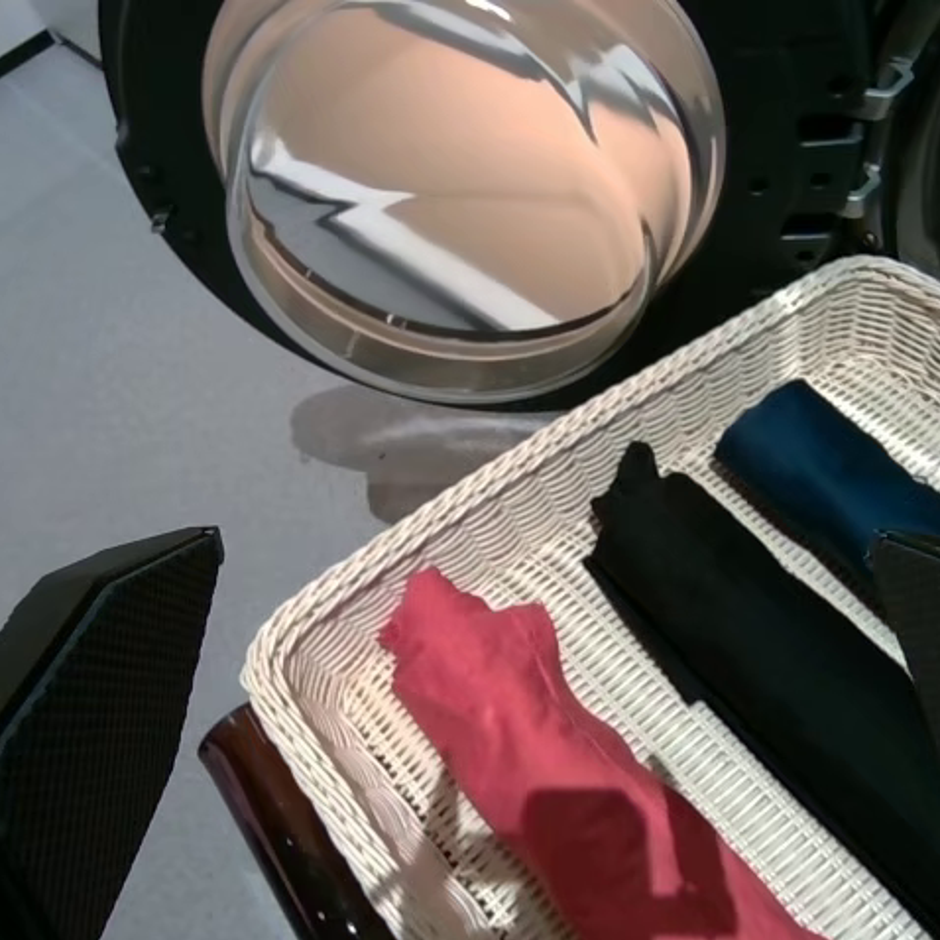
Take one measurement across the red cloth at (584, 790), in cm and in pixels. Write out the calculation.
Physical size ≈ 6.7 cm
Endpoints: (512, 853), (630, 752)
Size in the image = √((630 − 512)² + (853 − 752)²) = 155 px
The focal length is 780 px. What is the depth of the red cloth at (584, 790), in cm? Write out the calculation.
Distance from the camera = focal length × physical size ÷ size in the image = 780 × 6.7 ÷ 155 = 33.7 cm
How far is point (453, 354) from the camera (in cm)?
46.5
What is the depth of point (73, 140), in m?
1.318
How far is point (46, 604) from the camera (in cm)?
8.2
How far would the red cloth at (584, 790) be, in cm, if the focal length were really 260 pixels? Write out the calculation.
Distance from the camera = focal length × physical size ÷ size in the image = 260 × 6.7 ÷ 155 = 11.2 cm
